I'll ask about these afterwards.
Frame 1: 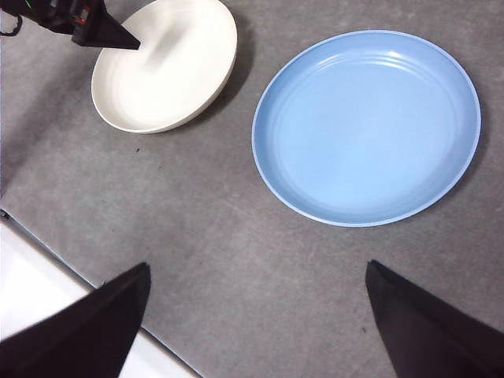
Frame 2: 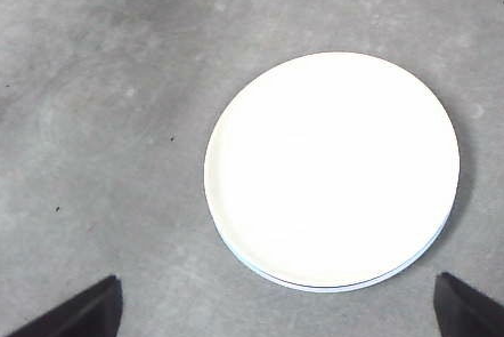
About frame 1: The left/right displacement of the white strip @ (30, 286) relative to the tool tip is 260 millimeters to the left.
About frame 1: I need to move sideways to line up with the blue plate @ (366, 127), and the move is 103 millimeters to the right.
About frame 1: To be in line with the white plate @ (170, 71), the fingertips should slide 110 millimeters to the left.
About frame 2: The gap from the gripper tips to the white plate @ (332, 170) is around 316 millimeters.
